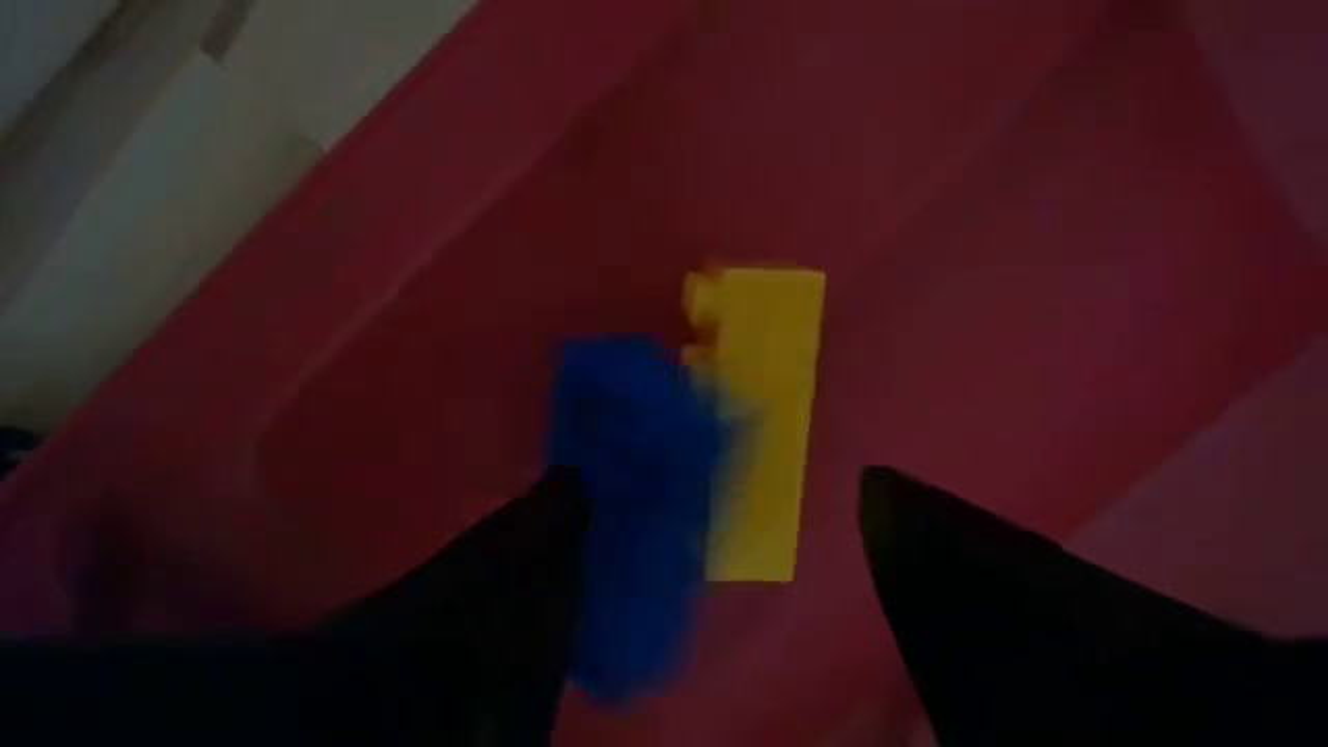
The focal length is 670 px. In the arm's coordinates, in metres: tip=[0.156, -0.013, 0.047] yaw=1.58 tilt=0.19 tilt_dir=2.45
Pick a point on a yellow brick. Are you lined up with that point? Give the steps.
Yellow brick: at (758, 416)
Where the gripper would land: (730, 496)
Gap right in the image ≈ 0.010 m
Gap up in the image ≈ 0.008 m
Image right, in the arm's axes = (cos(yaw), sin(yaw)) = (cos(1.58), sin(1.58)) = (-0.009, 1.000)
Image up, in the arm's axes = (-sin(yaw), cos(yaw)) = (-1.000, -0.009)
Move = gap right × image right + gap up × image up = 0.010 × (-0.009, 1.000) + 0.008 × (-1.000, -0.009) = (-0.008, 0.010) m
New position = tip + move = (0.156, -0.013) + (-0.008, 0.010) = (0.148, -0.003) m
Length of the move = √((-0.008)² + 0.010²) = 0.013 m
Lined up (within 0.02 m)? 0.013 < 0.02, so yes
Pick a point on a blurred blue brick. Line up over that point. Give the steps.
Blurred blue brick: at (633, 519)
Where the gripper would land: (730, 496)
Gap right in the image ≈ -0.016 m
Gap up in the image ≈ -0.002 m
Image right, in the arm's axes = (cos(yaw), sin(yaw)) = (cos(1.58), sin(1.58)) = (-0.009, 1.000)
Image up, in the arm's axes = (-sin(yaw), cos(yaw)) = (-1.000, -0.009)
Move = gap right × image right + gap up × image up = -0.016 × (-0.009, 1.000) + (-0.002) × (-1.000, -0.009) = (0.002, -0.016) m
New position = tip + move = (0.156, -0.013) + (0.002, -0.016) = (0.158, -0.029) m
Length of the move = √(0.002² + (-0.016)²) = 0.016 m
Lined up before moving (within 0.02 m)? 0.016 < 0.02, so yes
